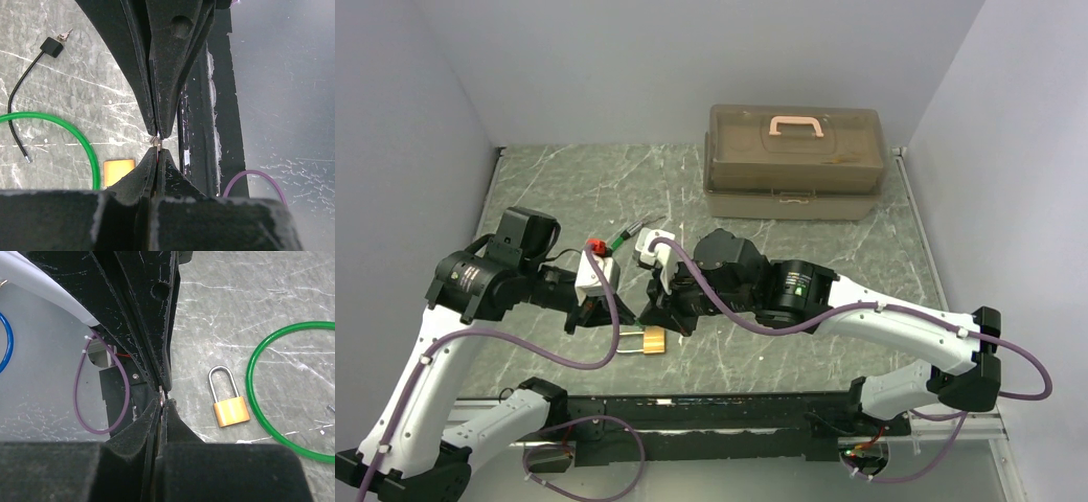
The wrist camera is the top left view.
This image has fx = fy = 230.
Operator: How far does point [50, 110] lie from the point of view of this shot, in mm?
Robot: roughly 449 mm
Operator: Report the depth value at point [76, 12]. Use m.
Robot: roughly 0.508 m
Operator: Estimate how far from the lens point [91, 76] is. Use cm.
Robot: roughly 47.0 cm
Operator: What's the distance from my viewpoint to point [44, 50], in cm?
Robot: roughly 46.2 cm
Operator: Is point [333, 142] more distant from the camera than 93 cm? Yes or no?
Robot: no
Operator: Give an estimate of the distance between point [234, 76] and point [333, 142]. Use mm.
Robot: roughly 243 mm
